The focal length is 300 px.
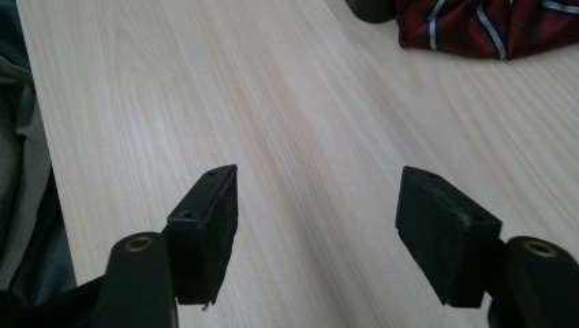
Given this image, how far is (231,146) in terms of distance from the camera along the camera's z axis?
0.618ft

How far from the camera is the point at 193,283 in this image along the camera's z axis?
0.241ft

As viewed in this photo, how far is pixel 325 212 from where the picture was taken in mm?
174

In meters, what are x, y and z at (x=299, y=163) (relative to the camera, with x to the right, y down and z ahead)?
(0.007, -0.001, 0.183)

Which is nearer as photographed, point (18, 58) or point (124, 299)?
point (124, 299)

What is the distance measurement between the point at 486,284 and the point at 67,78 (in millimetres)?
264

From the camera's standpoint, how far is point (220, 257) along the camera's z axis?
3.31 inches

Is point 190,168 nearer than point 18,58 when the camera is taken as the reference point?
Yes

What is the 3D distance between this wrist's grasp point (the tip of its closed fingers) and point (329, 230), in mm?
67

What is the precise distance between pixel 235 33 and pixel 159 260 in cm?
18.9

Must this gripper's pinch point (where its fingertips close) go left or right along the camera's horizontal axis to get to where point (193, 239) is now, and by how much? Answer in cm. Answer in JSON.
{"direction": "left", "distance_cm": 3.2}

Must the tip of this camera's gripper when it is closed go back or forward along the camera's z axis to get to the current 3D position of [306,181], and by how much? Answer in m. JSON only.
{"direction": "forward", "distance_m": 0.067}

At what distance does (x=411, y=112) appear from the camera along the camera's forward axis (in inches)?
7.41

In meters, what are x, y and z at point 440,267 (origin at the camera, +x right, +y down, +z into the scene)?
(0.040, 0.027, 0.078)

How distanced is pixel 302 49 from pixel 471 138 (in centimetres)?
12.4

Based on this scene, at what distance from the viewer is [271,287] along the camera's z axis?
0.536 feet

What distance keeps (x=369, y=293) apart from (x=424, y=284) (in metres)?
0.03

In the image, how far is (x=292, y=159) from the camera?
0.603ft

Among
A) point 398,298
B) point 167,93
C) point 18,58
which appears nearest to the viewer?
point 398,298

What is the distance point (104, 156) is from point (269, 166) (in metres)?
0.11

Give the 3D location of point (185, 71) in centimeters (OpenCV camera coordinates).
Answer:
(-7.2, -6.5, 20.6)

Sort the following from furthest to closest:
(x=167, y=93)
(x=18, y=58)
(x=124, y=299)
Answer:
(x=18, y=58) > (x=167, y=93) > (x=124, y=299)

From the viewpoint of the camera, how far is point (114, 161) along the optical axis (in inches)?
7.47

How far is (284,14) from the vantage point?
21.5 cm

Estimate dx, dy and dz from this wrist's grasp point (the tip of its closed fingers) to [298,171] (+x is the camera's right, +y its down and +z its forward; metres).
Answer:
(-0.003, -0.004, 0.069)

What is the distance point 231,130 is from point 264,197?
49mm
